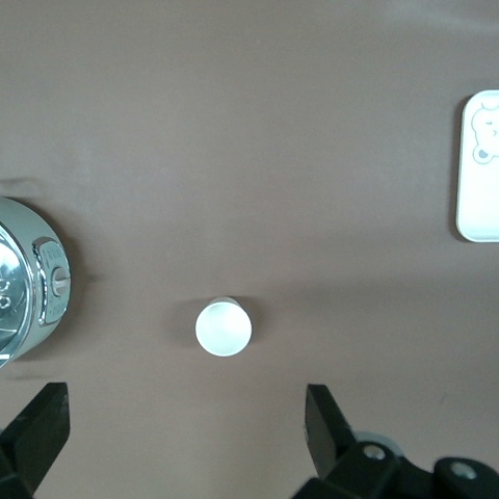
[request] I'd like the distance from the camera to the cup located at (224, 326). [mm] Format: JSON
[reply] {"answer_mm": 548}
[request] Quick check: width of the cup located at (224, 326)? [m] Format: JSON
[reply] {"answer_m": 0.078}
